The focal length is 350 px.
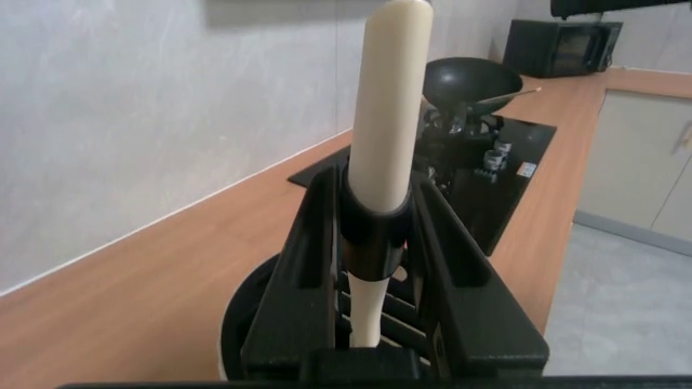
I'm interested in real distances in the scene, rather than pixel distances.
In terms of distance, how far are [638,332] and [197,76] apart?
1.633 meters

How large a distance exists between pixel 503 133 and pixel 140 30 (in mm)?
875

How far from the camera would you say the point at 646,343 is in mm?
1229

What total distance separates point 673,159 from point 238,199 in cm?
173.7

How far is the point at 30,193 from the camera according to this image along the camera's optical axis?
0.493m

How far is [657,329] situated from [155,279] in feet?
5.397

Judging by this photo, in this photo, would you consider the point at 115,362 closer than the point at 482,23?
Yes

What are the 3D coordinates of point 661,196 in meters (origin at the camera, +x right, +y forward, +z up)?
(1.342, 1.486, 0.019)

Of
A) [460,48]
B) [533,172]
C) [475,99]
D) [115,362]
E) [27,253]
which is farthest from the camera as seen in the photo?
[460,48]

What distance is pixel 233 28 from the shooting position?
66.9 centimetres

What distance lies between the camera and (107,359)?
0.391 metres

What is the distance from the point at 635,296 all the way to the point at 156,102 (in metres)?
1.777

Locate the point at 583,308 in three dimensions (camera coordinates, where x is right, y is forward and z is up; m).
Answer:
(0.917, 1.351, -0.417)

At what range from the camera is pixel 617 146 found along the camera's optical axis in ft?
5.014

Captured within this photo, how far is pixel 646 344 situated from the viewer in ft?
4.016

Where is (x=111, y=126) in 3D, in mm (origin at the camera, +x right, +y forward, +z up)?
(-368, 553, 116)

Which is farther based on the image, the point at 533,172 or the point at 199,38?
the point at 533,172

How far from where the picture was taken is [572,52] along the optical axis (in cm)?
150.0

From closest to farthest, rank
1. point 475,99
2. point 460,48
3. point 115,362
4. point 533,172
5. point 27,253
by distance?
point 115,362, point 27,253, point 533,172, point 475,99, point 460,48

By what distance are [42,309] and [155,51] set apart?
40.9 cm

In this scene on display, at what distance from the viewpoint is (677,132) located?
4.584 feet

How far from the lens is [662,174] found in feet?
4.852

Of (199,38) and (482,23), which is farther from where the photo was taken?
(482,23)
